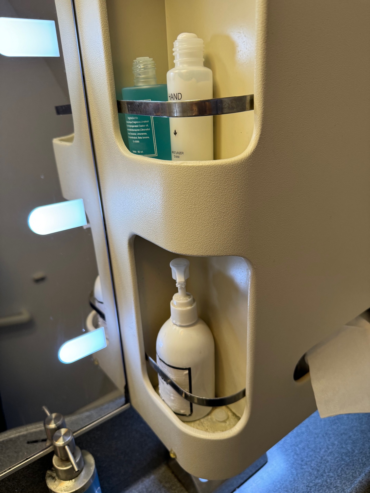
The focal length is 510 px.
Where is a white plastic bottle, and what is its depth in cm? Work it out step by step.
Pixel: (186, 350)
Endpoints: (180, 258), (190, 419)
Span in the image = √((190 - 180)² + (419 - 258)²) = 161 px
Physical span ≈ 17.5 cm
Distance from the camera = focal length × physical span / span in the image = 510 × 17.5 / 161 = 55.4 cm
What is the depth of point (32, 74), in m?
0.516
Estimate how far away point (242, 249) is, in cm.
45.7
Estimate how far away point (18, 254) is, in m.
0.558
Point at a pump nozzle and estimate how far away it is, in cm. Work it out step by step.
Pixel: (180, 273)
Endpoints: (178, 258), (182, 296)
Span in the image = √((182 - 178)² + (296 - 258)²) = 38 px
Physical span ≈ 4.0 cm
Distance from the camera = focal length × physical span / span in the image = 510 × 4.0 / 38 = 53.7 cm
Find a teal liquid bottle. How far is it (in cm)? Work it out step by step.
Pixel: (142, 125)
Endpoints: (141, 56), (149, 156)
Span in the image = √((149 - 141)² + (156 - 56)²) = 100 px
Physical span ≈ 9.7 cm
Distance from the camera = focal length × physical span / span in the image = 510 × 9.7 / 100 = 49.5 cm
